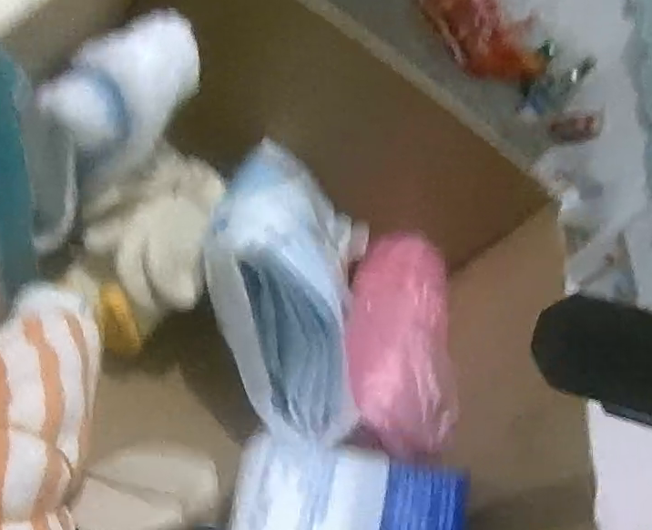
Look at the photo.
Operator: Is the camera closer to pixel <560, 413> than to pixel <619, 39>? Return a boolean.
Robot: true
Operator: How long would a straight line from pixel <548, 511> to pixel <403, 500> be? Report lengths in millimetres. Just the number.
Robot: 48
Operator: distance camera pixel <242, 347>
Report lengths in millimetres. Just the number.
Robot: 242
Operator: Which one's nearer, pixel <518, 33> or pixel <548, 511>?
Robot: pixel <548, 511>
Operator: distance pixel <560, 413> and pixel <518, 33>
Report lengths in millimetres. Just the number.
Robot: 2065
Operator: Guess how far pixel <403, 500> is from the lens. Report lengths in millimetres. Just the number.
Robot: 211
Operator: Estimate how far from the lens pixel <126, 340> is. Report lengths in millimetres. Just the number.
Robot: 241
